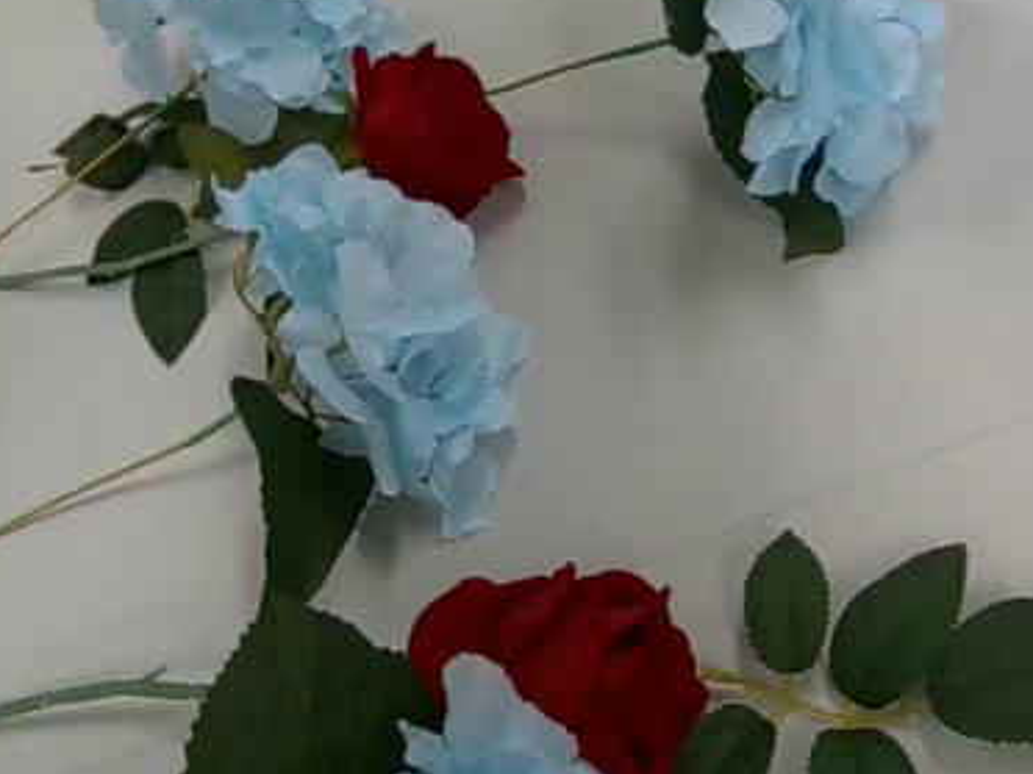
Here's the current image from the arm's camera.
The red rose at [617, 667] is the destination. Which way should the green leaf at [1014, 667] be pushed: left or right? left
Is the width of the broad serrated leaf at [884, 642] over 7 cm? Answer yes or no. no
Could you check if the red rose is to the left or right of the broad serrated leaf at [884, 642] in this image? left
